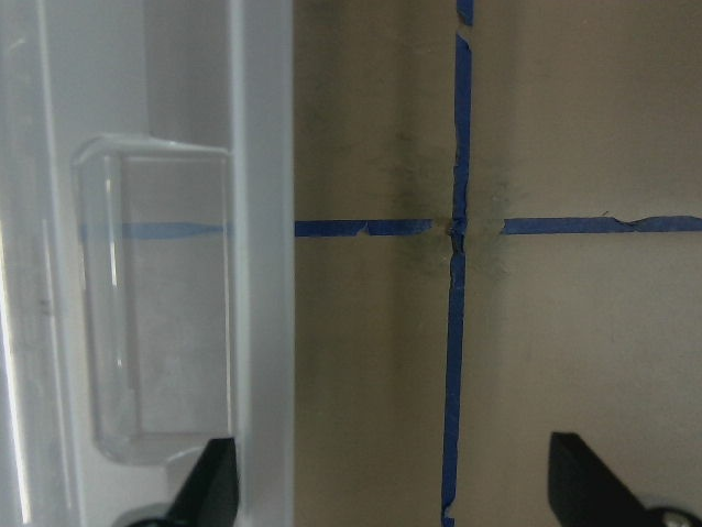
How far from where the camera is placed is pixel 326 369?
0.33 metres

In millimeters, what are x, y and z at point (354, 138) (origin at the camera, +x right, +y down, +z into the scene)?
(2, -76, 310)

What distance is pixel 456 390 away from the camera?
1.123 feet

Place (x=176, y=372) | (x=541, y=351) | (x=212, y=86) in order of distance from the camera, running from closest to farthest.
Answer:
(x=212, y=86), (x=176, y=372), (x=541, y=351)

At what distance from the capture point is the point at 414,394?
341 millimetres

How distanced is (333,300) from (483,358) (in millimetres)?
107

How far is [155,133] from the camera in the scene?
0.30m

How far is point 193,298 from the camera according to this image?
1.032 ft

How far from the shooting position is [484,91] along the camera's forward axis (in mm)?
310

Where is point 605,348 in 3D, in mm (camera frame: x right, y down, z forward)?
(172, 57, 344)

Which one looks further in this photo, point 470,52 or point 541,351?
point 541,351

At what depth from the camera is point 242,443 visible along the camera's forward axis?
1.074ft

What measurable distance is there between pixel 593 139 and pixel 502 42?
0.273 feet

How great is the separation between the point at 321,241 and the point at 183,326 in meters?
0.10

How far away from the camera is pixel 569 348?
13.49 inches

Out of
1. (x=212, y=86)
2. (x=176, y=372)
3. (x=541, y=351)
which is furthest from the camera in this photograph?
(x=541, y=351)

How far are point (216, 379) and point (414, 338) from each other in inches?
5.05

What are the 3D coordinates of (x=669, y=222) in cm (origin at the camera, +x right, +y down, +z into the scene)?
(20.8, -2.7, 33.2)

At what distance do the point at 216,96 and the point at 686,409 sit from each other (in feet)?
1.24

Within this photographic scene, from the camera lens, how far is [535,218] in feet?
1.07

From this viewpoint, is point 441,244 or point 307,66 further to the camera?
point 441,244

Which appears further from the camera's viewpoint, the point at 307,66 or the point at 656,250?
the point at 656,250

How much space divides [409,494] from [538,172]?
23.3 centimetres
